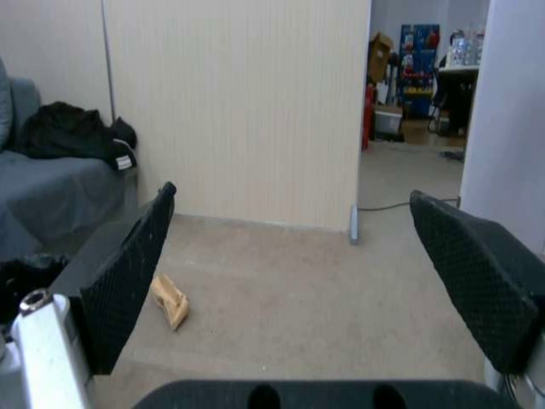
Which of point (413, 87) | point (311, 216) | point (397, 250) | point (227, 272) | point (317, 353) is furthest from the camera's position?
point (413, 87)

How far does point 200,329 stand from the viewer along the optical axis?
2.717 feet

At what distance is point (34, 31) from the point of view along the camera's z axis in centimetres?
145.0

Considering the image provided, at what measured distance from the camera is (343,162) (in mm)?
1344

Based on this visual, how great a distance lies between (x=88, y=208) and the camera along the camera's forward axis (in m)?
1.151

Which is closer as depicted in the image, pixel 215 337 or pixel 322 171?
pixel 215 337

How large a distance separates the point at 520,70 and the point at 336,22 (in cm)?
71.8

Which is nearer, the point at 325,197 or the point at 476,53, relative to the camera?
the point at 325,197

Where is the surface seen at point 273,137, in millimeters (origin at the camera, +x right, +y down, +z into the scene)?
(-5, -252, 1375)

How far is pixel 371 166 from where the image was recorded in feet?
8.421

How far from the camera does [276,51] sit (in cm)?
129.0

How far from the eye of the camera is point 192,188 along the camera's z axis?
59.27 inches

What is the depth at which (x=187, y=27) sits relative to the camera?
1332 mm

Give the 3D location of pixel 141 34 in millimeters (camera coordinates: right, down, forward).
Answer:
(-665, -640, 1374)

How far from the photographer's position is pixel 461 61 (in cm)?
284.3

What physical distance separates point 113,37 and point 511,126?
6.038ft

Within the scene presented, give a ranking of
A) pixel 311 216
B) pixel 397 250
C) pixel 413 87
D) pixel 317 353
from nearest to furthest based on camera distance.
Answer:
1. pixel 317 353
2. pixel 397 250
3. pixel 311 216
4. pixel 413 87

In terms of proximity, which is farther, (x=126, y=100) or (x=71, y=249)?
(x=126, y=100)

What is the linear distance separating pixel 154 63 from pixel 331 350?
4.248 ft

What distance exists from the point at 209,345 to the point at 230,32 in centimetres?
104.9

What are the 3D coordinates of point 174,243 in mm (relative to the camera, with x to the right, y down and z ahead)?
(-459, 131, 1273)

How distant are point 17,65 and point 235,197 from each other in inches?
52.04

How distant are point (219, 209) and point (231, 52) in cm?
60.1
